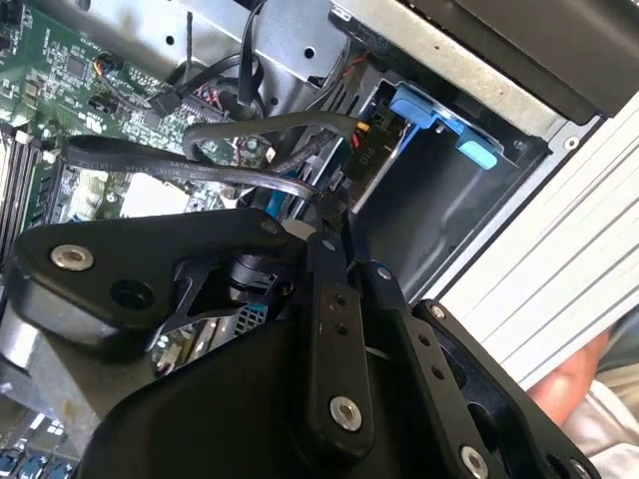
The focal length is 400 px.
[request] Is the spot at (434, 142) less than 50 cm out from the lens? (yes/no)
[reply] Yes
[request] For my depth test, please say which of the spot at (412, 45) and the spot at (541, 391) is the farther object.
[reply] The spot at (541, 391)
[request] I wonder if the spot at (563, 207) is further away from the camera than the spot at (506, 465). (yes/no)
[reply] Yes
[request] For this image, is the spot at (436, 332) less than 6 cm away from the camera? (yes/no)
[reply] No
